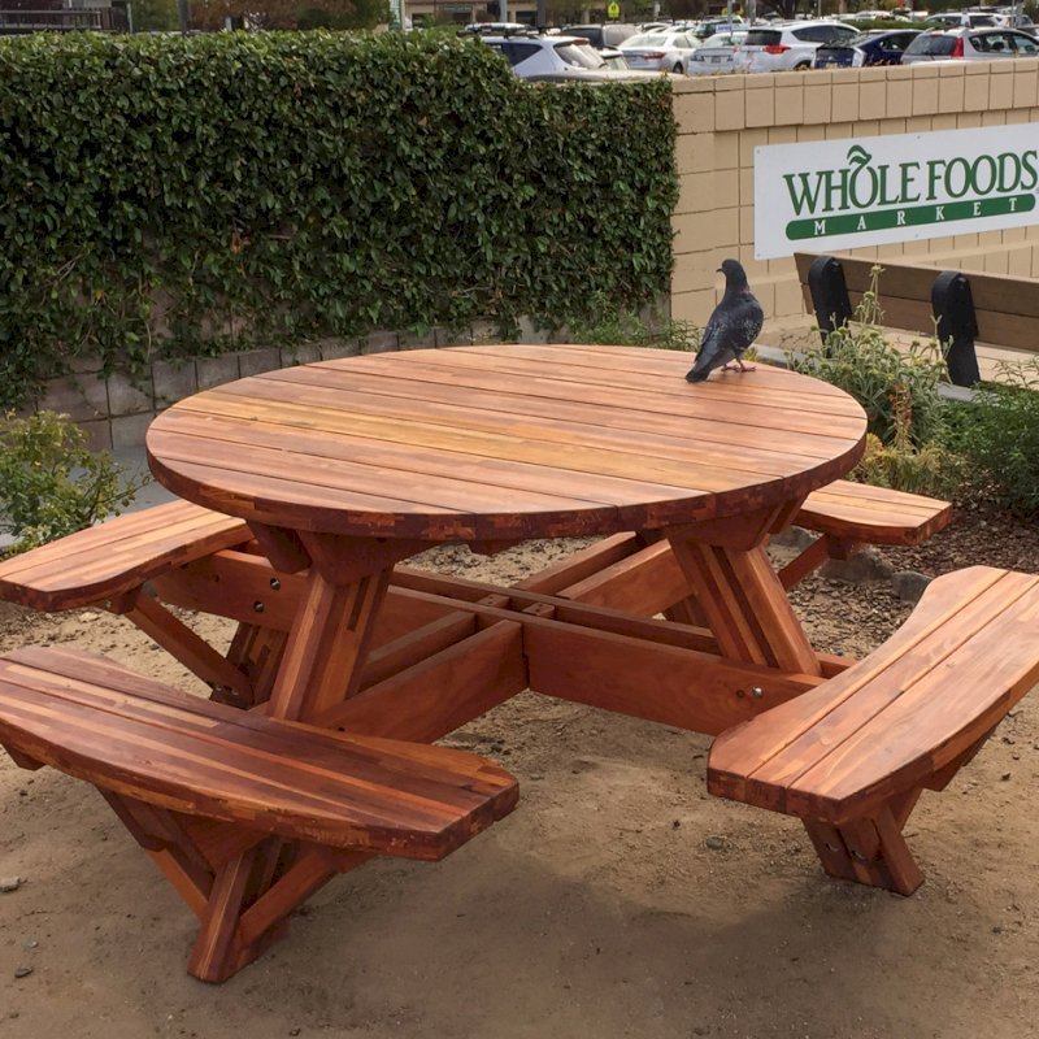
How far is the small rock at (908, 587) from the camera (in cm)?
475.8
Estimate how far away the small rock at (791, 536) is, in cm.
535.5
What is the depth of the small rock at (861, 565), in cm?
494.5
